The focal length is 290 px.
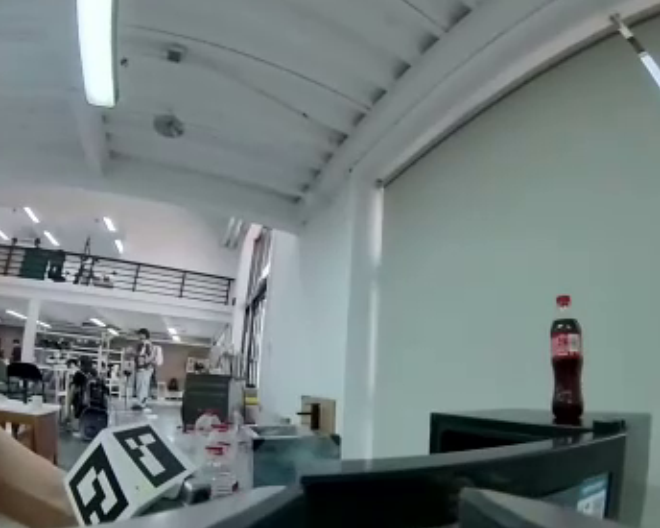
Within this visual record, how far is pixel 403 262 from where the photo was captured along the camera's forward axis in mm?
1735

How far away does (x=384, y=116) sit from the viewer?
1.880 meters

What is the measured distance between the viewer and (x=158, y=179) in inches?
104.02

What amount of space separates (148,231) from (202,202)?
14.148ft

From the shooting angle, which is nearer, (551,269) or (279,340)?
(551,269)

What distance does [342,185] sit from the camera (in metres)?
2.416

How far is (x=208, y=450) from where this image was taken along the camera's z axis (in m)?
1.700

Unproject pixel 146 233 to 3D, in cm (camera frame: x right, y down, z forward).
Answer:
(-393.9, -81.7, 610.0)

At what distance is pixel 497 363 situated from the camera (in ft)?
3.202

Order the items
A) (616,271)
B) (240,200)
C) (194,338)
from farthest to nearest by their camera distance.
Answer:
(194,338) > (240,200) > (616,271)

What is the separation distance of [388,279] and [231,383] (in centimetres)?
194.0

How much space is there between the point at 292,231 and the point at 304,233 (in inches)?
7.61

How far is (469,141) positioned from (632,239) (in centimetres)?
102.6

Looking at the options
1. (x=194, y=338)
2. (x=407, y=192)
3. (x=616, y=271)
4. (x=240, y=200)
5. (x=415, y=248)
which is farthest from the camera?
(x=194, y=338)

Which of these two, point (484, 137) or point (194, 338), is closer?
point (484, 137)

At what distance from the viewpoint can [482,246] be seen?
1.225m

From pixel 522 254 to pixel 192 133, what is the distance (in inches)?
97.27

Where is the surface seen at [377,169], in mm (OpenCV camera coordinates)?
(330, -703, 2174)

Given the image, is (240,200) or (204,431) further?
(240,200)

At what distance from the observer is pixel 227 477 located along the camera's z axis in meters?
1.617

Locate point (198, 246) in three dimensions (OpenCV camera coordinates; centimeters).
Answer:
(-294.3, -47.1, 656.6)

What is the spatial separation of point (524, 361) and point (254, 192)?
2813 millimetres

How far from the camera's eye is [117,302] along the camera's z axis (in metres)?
5.387
